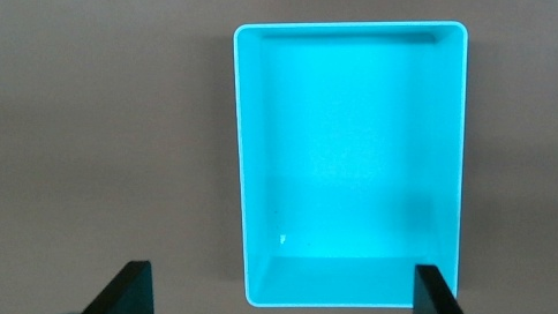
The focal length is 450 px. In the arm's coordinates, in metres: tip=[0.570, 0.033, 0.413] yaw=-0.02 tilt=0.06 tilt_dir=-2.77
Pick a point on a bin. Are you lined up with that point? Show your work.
Bin: pixel (349, 28)
Going straight down, the gripper lands at: (323, 113)
Offset right in the picture ≈ 0.033 m
Offset up in the picture ≈ 0.104 m
Picture right, in the arm's axes = (cos(yaw), sin(yaw)) = (cos(-0.02), sin(-0.02)) = (1.000, -0.020)
Picture up, in the arm's axes = (-sin(yaw), cos(yaw)) = (0.020, 1.000)
Move = offset right × picture right + offset up × picture up = 0.033 × (1.000, -0.020) + 0.104 × (0.020, 1.000) = (0.035, 0.103) m
New position = tip + move = (0.570, 0.033) + (0.035, 0.103) = (0.605, 0.136) m
Distance to move = √(0.035² + 0.103²) = 0.109 m
Lined up (within 0.02 m)? 0.109 ≥ 0.02, so no
